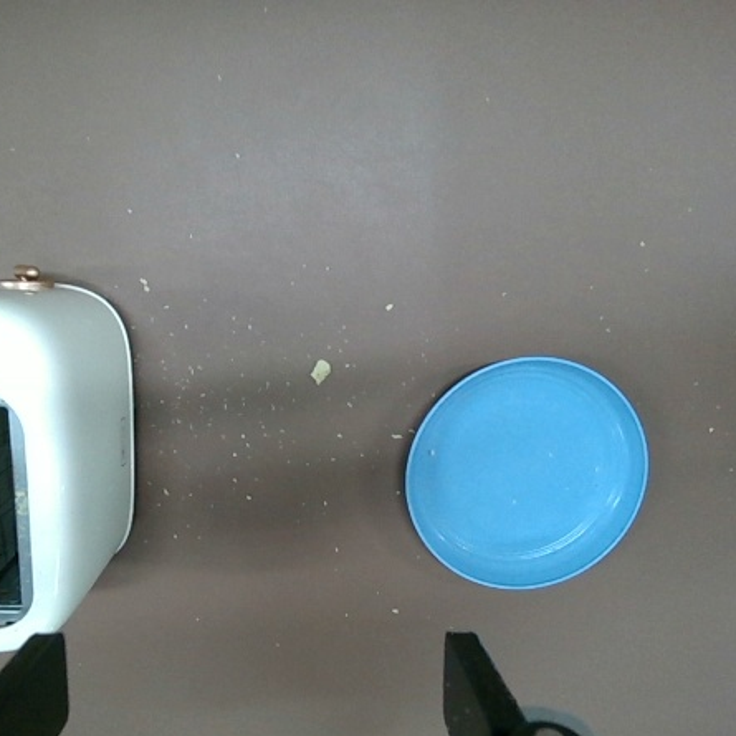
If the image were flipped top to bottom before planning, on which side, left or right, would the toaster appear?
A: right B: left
B
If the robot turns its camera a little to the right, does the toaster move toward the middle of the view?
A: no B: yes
A
